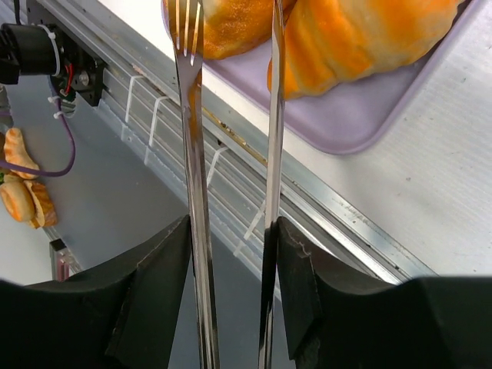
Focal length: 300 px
**Question:** Of the two ends of the x-interval covering the forked blade @ (x=187, y=116) and the croissant @ (x=361, y=38), which, right or left, is set by the forked blade @ (x=187, y=116)?
**Answer:** Left.

**Question:** A crop window starts centred on the image; to move it farther from the croissant @ (x=361, y=38), should it slide right or left?
**Answer:** Left.

